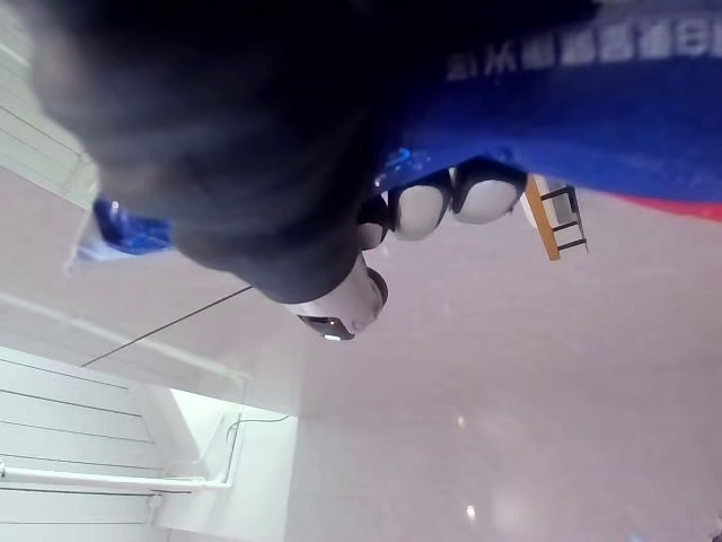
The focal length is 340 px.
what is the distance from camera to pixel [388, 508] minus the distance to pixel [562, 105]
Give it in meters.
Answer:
1.002 meters.
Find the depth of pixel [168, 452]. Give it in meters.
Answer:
1.300 meters.
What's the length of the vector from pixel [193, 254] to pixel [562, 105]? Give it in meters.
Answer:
0.084 meters.
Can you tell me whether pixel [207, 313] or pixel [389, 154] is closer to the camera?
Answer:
Pixel [389, 154].
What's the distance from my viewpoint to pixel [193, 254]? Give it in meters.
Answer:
0.078 meters.
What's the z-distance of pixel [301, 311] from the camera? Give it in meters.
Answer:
0.107 meters.
